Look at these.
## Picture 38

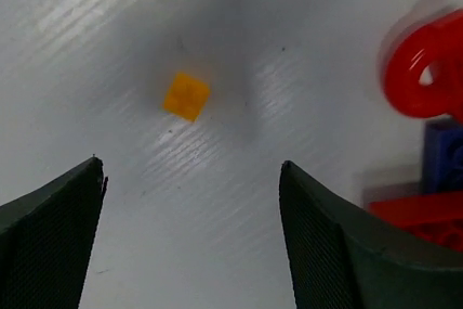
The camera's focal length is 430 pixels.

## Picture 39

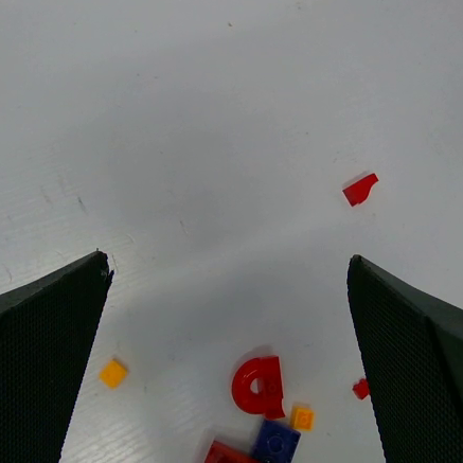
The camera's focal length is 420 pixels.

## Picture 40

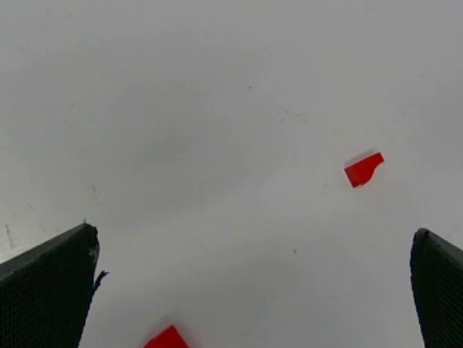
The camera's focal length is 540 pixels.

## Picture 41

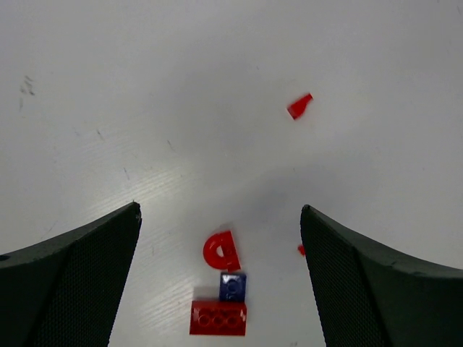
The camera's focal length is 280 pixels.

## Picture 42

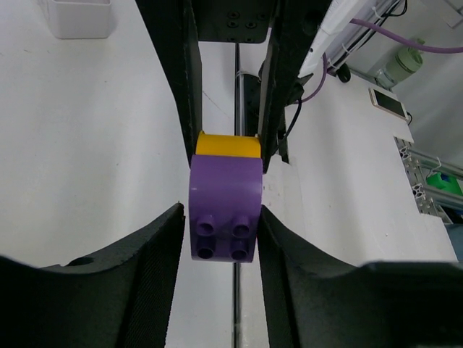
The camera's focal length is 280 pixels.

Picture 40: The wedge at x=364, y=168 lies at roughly 47.1 cm from the camera.
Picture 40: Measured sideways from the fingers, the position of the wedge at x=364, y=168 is 8.2 cm to the right.
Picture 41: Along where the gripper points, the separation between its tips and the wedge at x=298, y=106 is 22.3 cm.
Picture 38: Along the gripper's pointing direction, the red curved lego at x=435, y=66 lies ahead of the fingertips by 5.2 cm.
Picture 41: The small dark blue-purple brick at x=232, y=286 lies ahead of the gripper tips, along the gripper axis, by 3.3 cm.
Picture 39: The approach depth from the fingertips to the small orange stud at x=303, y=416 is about 0.8 cm.
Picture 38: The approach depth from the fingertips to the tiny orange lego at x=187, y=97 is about 4.3 cm.
